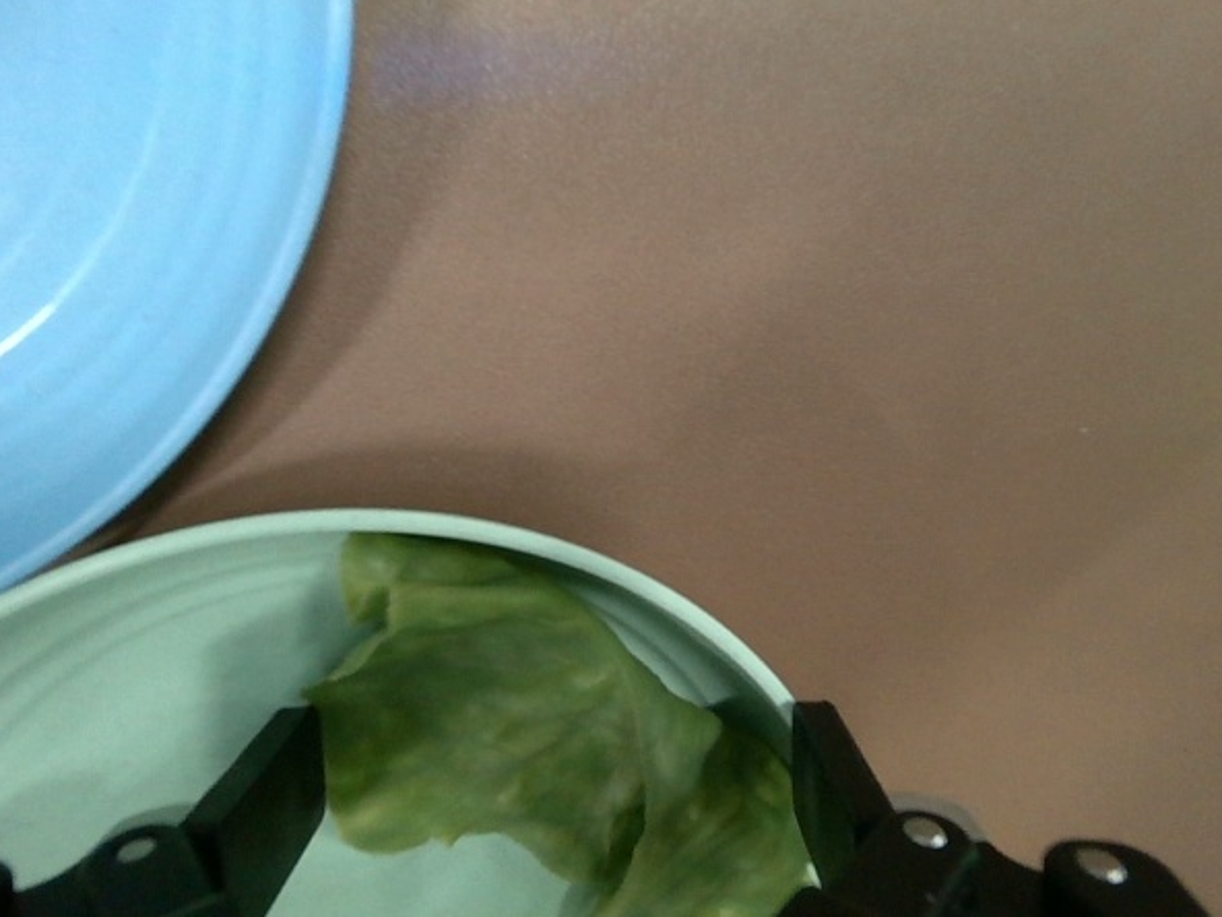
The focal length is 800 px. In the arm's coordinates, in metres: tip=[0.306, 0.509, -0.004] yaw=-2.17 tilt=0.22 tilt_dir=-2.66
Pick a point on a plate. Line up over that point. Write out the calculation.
Plate: at (93, 692)
Spot straight below the gripper: (559, 715)
Offset right in the image ≈ -0.082 m
Offset up in the image ≈ 0.019 m
Image right, in the arm's axes = (cos(yaw), sin(yaw)) = (cos(-2.17), sin(-2.17)) = (-0.564, -0.826)
Image up, in the arm's axes = (-sin(yaw), cos(yaw)) = (0.826, -0.564)
Move = offset right × image right + offset up × image up = -0.082 × (-0.564, -0.826) + 0.019 × (0.826, -0.564) = (0.062, 0.057) m
Target = tip + move = (0.306, 0.509) + (0.062, 0.057) = (0.368, 0.566) m
Length of the move = √(0.062² + 0.057²) = 0.084 m
Lined up already (within 0.02 m)? 0.084 ≥ 0.02, so no
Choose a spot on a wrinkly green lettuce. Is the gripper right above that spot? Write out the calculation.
Wrinkly green lettuce: at (504, 723)
Spot straight below the gripper: (559, 715)
Offset right in the image ≈ -0.012 m
Offset up in the image ≈ 0.015 m
Image right, in the arm's axes = (cos(yaw), sin(yaw)) = (cos(-2.17), sin(-2.17)) = (-0.564, -0.826)
Image up, in the arm's axes = (-sin(yaw), cos(yaw)) = (0.826, -0.564)
Move = offset right × image right + offset up × image up = -0.012 × (-0.564, -0.826) + 0.015 × (0.826, -0.564) = (0.019, 0.001) m
Target = tip + move = (0.306, 0.509) + (0.019, 0.001) = (0.325, 0.510) m
Length of the move = √(0.019² + 0.001²) = 0.019 m
Lined up (within 0.02 m)? 0.019 < 0.02, so yes
